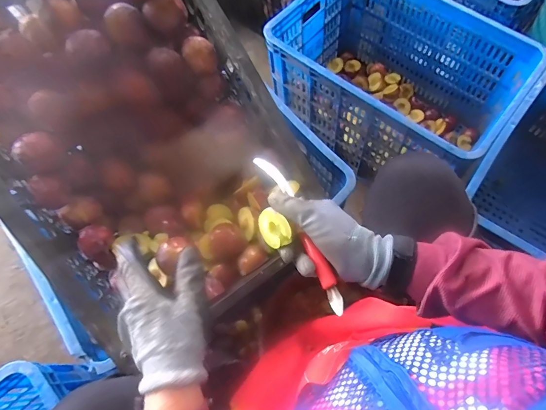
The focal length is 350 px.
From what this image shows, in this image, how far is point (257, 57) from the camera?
131.5 centimetres

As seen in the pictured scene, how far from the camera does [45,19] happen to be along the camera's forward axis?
502 mm

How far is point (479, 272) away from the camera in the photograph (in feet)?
1.058

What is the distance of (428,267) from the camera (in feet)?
1.146

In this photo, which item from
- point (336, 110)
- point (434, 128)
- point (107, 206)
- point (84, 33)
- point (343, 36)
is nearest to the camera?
point (84, 33)

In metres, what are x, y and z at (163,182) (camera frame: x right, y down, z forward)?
(-0.178, -0.036, 0.609)

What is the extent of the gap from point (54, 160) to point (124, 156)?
0.091 m

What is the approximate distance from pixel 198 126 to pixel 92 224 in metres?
0.215

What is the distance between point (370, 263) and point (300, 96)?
62.3 cm

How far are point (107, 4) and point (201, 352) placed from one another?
1.565 ft

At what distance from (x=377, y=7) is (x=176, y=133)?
2.332 feet

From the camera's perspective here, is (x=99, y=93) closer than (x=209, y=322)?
No

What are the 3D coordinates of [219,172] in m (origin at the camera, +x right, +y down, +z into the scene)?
(-0.087, -0.054, 0.614)

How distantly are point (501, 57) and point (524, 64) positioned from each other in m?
0.054

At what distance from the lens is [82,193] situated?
54.4 cm

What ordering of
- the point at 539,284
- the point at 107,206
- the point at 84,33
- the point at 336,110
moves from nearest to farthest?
the point at 539,284 → the point at 84,33 → the point at 107,206 → the point at 336,110

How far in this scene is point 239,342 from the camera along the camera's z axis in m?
0.790

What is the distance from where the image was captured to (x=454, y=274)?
0.324 m

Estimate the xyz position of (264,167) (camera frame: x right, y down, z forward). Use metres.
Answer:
(-0.008, -0.043, 0.420)

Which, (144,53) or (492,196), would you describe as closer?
(144,53)

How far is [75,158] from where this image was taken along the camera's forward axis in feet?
1.780

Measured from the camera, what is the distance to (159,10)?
51.3 cm

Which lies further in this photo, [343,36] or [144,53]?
[343,36]
